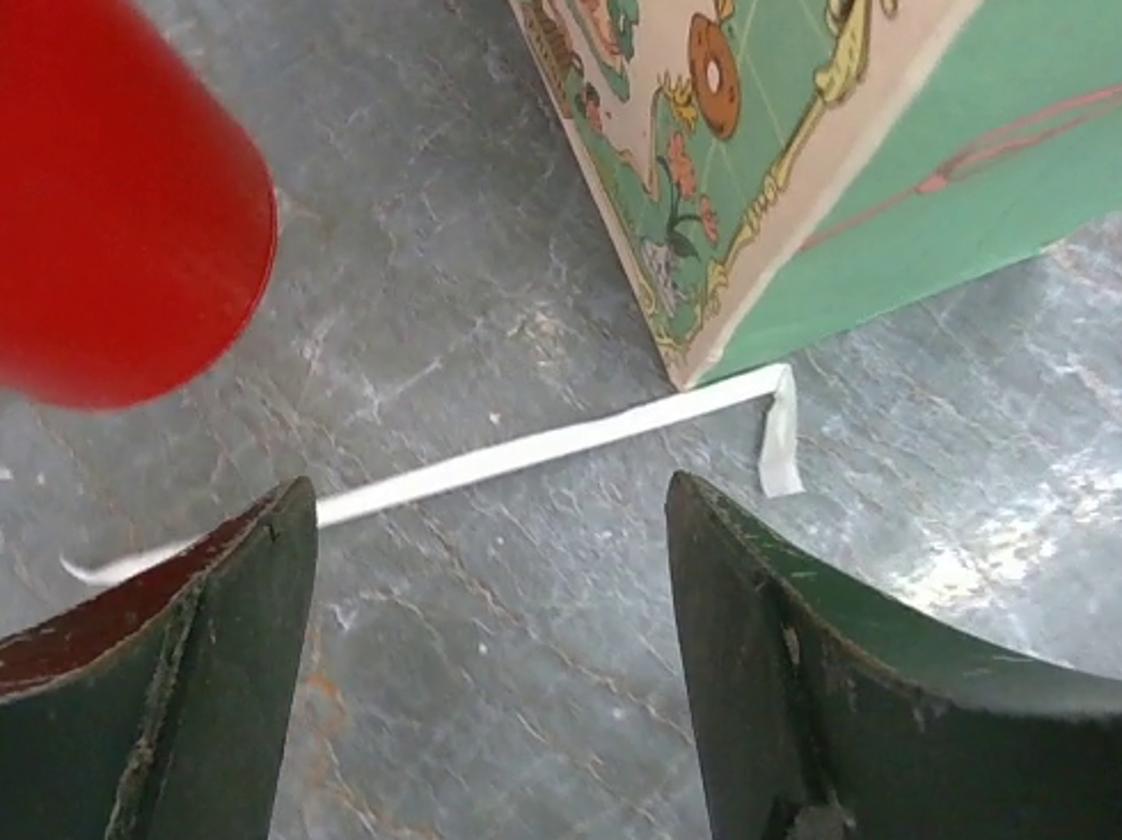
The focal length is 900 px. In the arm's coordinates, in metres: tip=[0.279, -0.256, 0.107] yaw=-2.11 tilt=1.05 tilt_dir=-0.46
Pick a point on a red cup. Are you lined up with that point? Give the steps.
Red cup: at (10, 195)
Going straight down, the gripper lands at: (548, 513)
Offset right in the image: about -0.086 m
Offset up in the image: about 0.054 m
Image right, in the arm's axes = (cos(yaw), sin(yaw)) = (cos(-2.11), sin(-2.11)) = (-0.513, -0.858)
Image up, in the arm's axes = (-sin(yaw), cos(yaw)) = (0.858, -0.513)
Move = offset right * image right + offset up * image up = -0.086 * (-0.513, -0.858) + 0.054 * (0.858, -0.513) = (0.090, 0.046) m
Target = tip + move = (0.279, -0.256) + (0.090, 0.046) = (0.369, -0.210) m
Distance to move = sqrt(0.090^2 + 0.046^2) = 0.101 m
Lined up (within 0.02 m)? 0.101 >= 0.02, so no
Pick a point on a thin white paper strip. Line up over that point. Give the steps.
Thin white paper strip: at (477, 465)
Going straight down, the gripper lands at: (548, 513)
Offset right in the image: about -0.020 m
Offset up in the image: about 0.014 m
Image right, in the arm's axes = (cos(yaw), sin(yaw)) = (cos(-2.11), sin(-2.11)) = (-0.513, -0.858)
Image up, in the arm's axes = (-sin(yaw), cos(yaw)) = (0.858, -0.513)
Move = offset right * image right + offset up * image up = -0.020 * (-0.513, -0.858) + 0.014 * (0.858, -0.513) = (0.022, 0.010) m
Target = tip + move = (0.279, -0.256) + (0.022, 0.010) = (0.301, -0.246) m
Distance to move = sqrt(0.022^2 + 0.010^2) = 0.024 m
Lined up already (within 0.02 m)? 0.024 >= 0.02, so no
